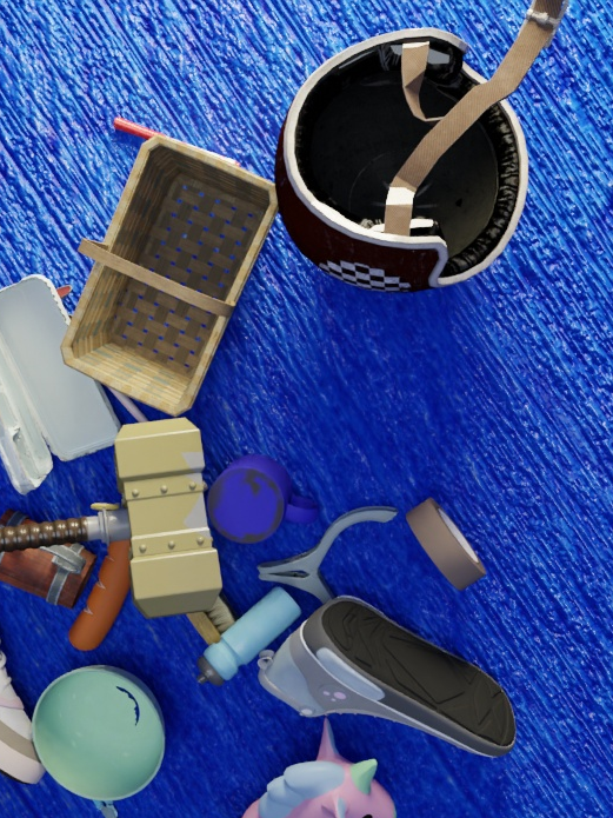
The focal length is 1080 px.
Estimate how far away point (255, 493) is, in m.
1.086
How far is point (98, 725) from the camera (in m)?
1.169
